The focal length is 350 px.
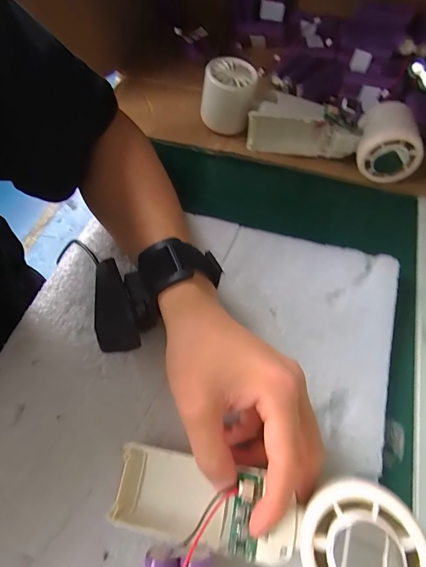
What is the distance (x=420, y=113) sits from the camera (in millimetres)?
399

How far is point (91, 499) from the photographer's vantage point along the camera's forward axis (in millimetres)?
220

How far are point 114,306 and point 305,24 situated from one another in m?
0.457

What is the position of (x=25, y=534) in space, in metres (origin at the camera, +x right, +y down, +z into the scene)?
(-0.112, 0.150, 0.210)

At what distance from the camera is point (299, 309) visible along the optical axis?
28.2 centimetres

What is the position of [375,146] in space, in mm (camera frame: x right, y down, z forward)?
(151, -128, 327)

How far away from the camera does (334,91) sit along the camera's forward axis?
1.429 ft

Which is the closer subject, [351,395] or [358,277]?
[351,395]

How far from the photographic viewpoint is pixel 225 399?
19.2 cm

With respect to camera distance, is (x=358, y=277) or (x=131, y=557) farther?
(x=358, y=277)

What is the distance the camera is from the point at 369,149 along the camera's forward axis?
13.11 inches

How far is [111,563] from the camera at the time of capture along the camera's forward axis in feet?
0.670

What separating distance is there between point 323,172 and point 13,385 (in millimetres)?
344

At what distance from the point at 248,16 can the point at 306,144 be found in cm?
22.4

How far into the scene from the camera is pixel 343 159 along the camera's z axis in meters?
0.367

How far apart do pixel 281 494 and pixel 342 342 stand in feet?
0.416

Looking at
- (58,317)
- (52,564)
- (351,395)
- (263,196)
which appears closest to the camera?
(52,564)

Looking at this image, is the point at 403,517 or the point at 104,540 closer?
the point at 403,517

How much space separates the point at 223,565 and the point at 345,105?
360 millimetres

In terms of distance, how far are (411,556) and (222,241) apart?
23.9 centimetres

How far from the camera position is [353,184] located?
36.5 centimetres

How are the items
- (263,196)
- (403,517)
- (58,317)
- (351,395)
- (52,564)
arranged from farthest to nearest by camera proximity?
(263,196), (58,317), (351,395), (52,564), (403,517)

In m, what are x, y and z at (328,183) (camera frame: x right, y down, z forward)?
(0.121, -0.105, 0.367)
